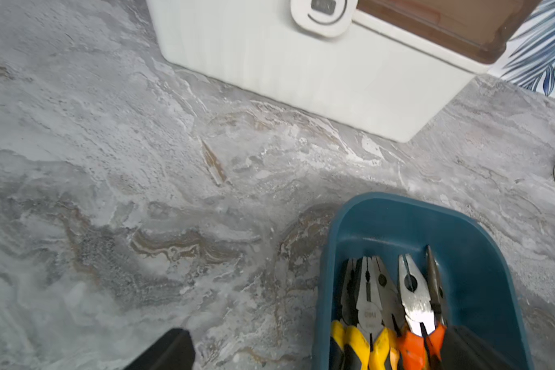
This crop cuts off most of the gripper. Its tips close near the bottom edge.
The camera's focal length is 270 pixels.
Query: By how much should the gripper move forward to bring its tips level with the teal storage box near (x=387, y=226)? In cm, please.
Result: 15.8 centimetres
Query: To center the gripper on the teal storage box, go left or right?
Result: Right
